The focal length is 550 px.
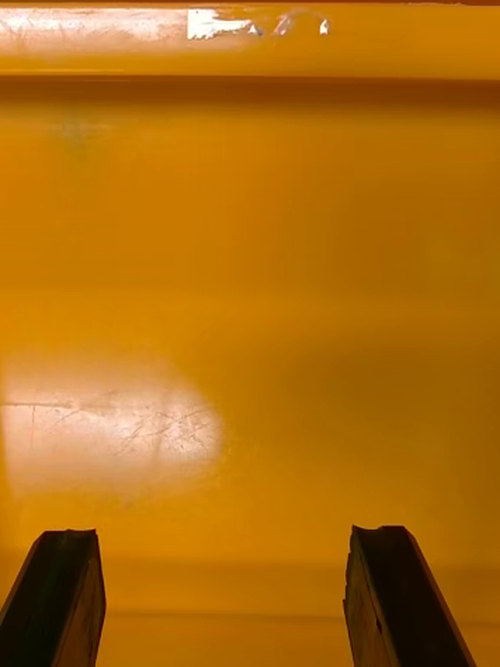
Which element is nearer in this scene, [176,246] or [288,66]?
[288,66]

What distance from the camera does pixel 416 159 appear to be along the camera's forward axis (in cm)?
19.2

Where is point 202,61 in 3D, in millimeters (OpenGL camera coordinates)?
(-10, 61, -118)

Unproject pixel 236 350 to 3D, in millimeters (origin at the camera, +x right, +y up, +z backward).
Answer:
(-6, -7, -228)

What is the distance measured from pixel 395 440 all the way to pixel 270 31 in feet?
0.604

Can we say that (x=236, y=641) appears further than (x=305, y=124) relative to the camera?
Yes

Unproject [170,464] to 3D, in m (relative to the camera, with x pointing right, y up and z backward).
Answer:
(-0.036, -0.059, -0.254)

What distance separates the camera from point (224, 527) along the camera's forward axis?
27.2cm

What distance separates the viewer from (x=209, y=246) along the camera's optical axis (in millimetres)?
207

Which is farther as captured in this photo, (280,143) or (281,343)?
(281,343)

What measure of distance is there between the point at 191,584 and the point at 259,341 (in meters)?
0.143

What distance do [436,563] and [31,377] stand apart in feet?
0.699

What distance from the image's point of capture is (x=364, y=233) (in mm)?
205

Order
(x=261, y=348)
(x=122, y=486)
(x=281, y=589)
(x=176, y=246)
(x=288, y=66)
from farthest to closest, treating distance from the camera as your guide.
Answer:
(x=281, y=589) > (x=122, y=486) > (x=261, y=348) > (x=176, y=246) > (x=288, y=66)

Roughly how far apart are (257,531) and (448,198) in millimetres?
175

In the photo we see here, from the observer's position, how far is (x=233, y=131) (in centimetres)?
18.7

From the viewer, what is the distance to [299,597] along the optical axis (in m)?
0.294

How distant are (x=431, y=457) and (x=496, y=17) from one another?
0.614 ft

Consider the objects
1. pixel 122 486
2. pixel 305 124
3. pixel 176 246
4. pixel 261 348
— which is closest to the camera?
pixel 305 124

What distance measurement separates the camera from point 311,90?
18.1 centimetres

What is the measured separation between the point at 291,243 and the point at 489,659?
0.238 meters

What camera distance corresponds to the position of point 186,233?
204 millimetres

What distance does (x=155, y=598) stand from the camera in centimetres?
29.4
